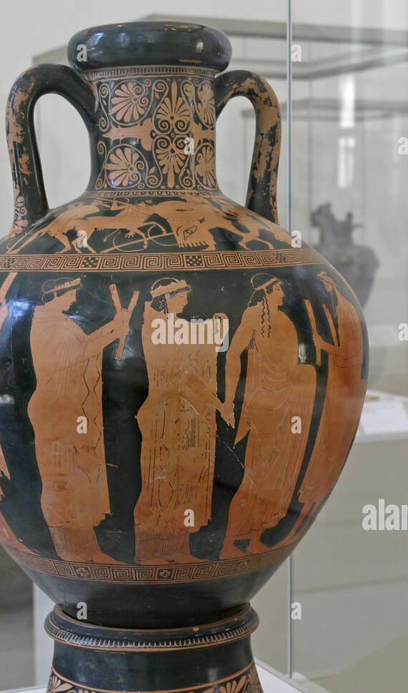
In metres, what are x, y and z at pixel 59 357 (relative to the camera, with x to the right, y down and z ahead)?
(-0.16, 0.01, 1.27)

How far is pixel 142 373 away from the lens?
4.10 ft

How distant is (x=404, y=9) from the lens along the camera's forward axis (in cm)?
204

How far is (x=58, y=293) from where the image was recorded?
1.31 metres

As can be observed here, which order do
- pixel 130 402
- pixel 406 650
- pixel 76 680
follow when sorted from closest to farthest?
pixel 130 402 → pixel 76 680 → pixel 406 650

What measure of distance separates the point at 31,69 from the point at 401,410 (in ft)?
3.34

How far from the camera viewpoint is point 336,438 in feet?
4.65

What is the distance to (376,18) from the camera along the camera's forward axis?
2118 millimetres

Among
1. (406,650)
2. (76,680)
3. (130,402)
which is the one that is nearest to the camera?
(130,402)

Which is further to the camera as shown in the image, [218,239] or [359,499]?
[359,499]

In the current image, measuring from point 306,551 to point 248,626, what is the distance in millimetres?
795

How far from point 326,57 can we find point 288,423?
112 centimetres

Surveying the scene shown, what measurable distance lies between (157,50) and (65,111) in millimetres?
949

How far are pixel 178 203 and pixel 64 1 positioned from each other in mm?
995

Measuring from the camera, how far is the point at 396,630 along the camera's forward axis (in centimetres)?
207

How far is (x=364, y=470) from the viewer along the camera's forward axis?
2.19 metres

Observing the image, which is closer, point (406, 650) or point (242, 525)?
point (242, 525)

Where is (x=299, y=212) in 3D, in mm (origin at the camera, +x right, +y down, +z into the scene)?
(196, -276, 2326)

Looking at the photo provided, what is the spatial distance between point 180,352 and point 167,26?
44cm

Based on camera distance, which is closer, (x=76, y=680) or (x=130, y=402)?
(x=130, y=402)

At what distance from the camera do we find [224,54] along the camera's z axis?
1.49m

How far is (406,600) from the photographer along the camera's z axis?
2069 mm

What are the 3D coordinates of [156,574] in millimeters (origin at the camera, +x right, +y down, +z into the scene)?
(-57, 276, 1364)
